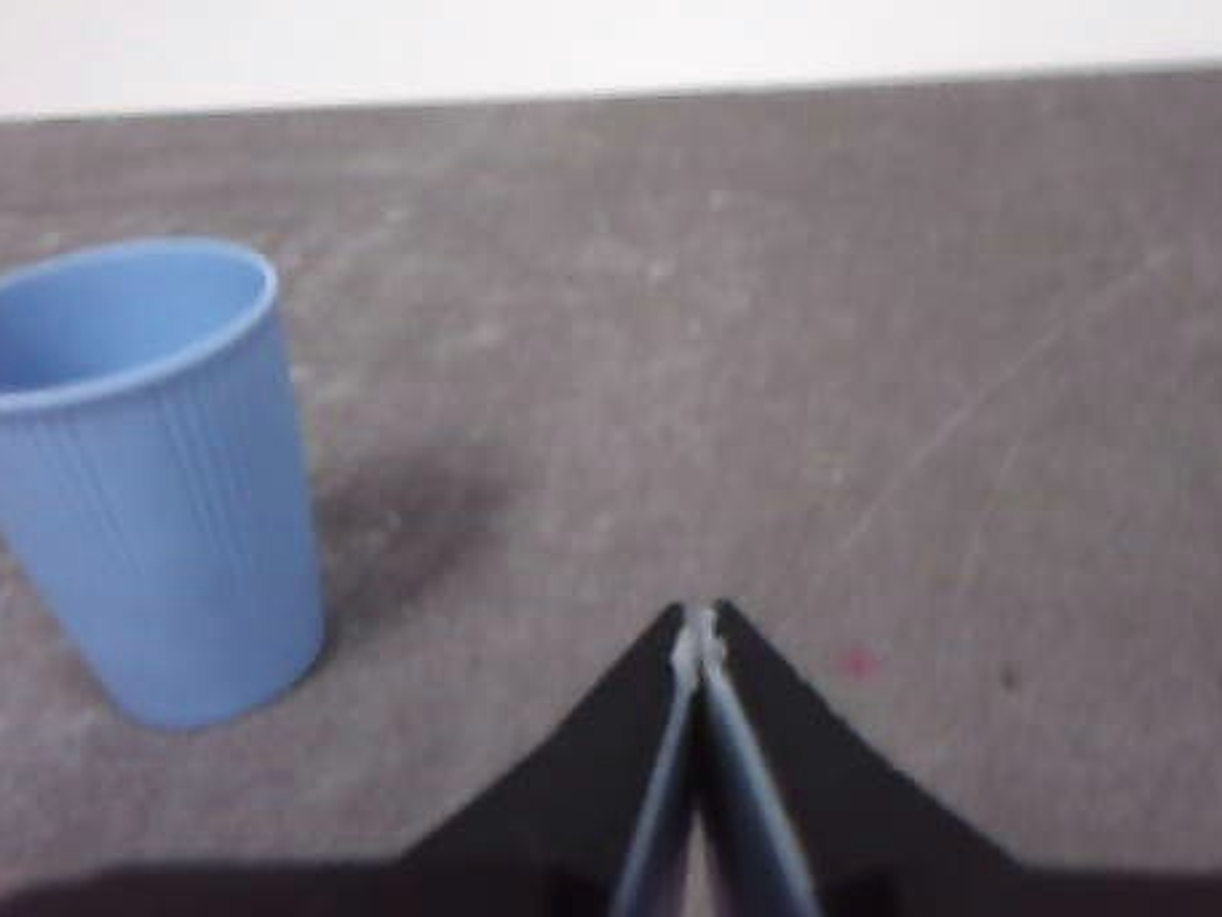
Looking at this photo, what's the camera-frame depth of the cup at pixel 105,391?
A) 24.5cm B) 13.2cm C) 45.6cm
A
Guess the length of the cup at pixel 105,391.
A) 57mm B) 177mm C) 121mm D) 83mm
C
